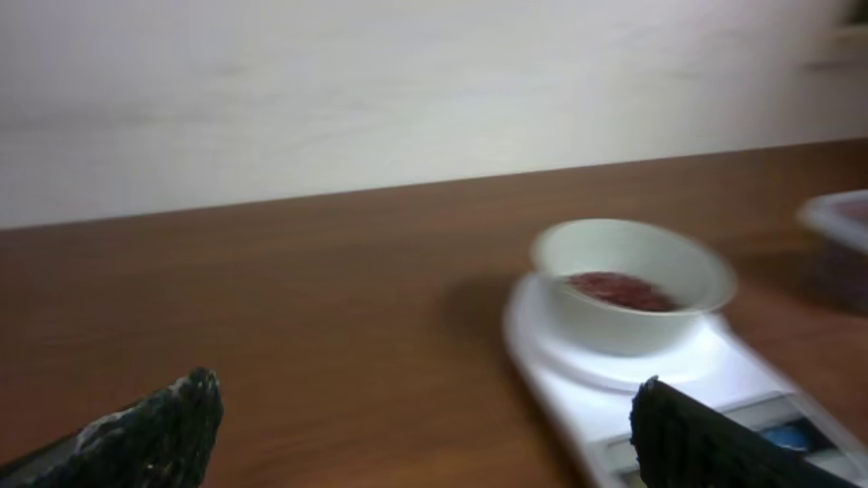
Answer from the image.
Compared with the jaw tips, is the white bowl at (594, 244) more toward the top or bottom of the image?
Top
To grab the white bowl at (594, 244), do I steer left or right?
Right
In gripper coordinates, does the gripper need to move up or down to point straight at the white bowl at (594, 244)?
Down
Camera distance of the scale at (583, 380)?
28.5 cm
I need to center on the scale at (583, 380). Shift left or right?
Right
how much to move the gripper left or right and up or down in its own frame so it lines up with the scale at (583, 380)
9.6 cm to the right, 13.2 cm down
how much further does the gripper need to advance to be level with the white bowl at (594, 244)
24.9 cm
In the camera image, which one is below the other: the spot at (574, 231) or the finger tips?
The finger tips
